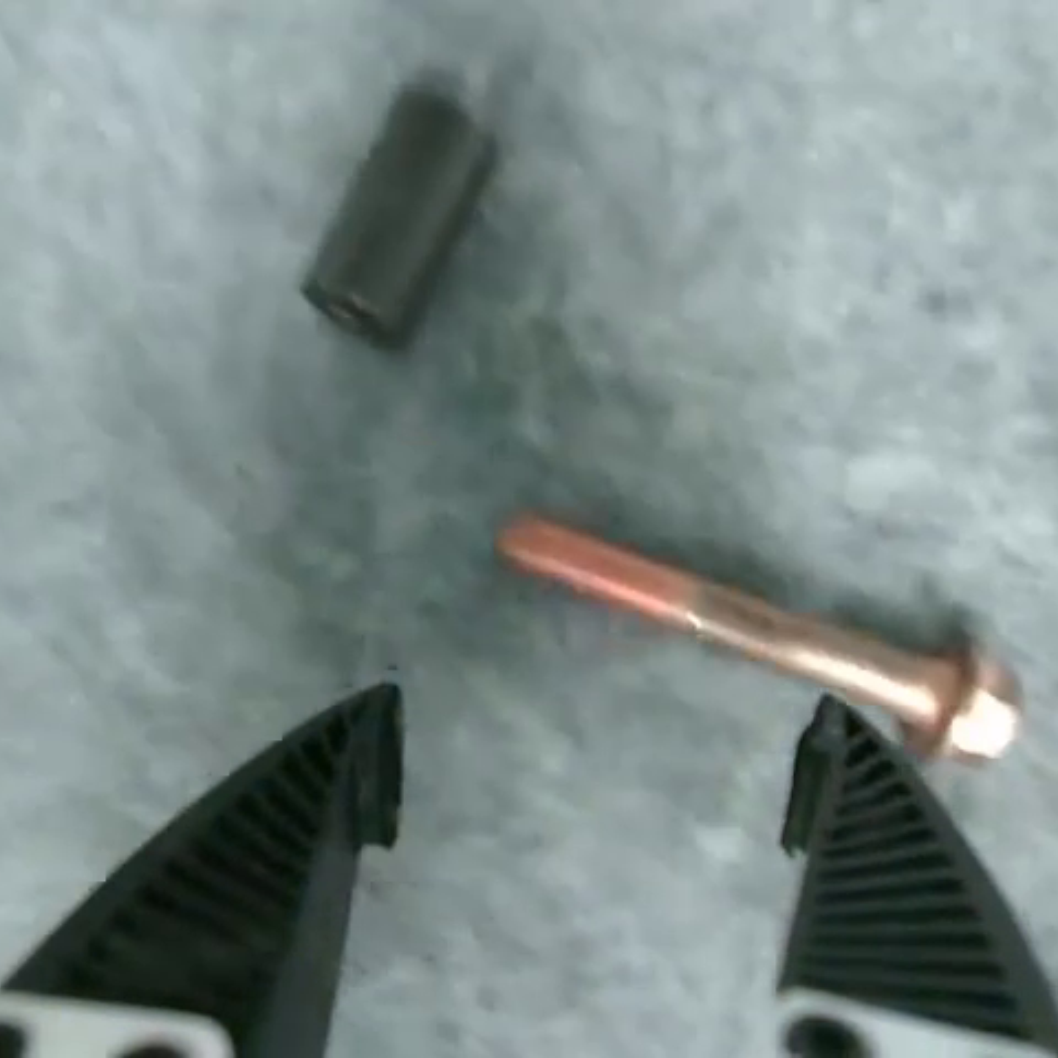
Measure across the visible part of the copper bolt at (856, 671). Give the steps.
True size ≈ 6.5 cm
Edge pixels: (563, 585), (1020, 720)
Apparent size = √((1020 − 563)² + (720 − 585)²) = 477 px
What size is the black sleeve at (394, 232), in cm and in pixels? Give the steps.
True size ≈ 3.7 cm
Edge pixels: (345, 327), (461, 104)
Apparent size = √((461 − 345)² + (327 − 104)²) = 251 px
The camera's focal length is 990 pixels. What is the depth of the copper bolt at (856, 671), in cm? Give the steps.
Distance = focal length × true size / apparent size = 990 × 6.5 / 477 = 13.5 cm
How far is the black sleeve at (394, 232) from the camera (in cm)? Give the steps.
Distance = focal length × true size / apparent size = 990 × 3.7 / 251 = 14.6 cm
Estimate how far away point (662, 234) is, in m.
0.157
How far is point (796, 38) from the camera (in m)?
0.161
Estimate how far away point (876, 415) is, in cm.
15.3
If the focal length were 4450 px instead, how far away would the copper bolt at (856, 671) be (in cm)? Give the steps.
Distance = focal length × true size / apparent size = 4450 × 6.5 / 477 = 60.6 cm
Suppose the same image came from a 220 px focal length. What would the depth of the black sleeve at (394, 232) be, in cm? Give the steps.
Distance = focal length × true size / apparent size = 220 × 3.7 / 251 = 3.2 cm
